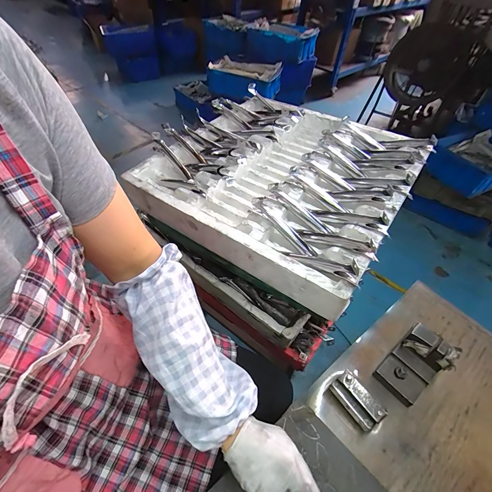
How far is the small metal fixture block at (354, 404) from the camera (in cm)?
39.7
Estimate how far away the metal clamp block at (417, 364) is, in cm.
42.6
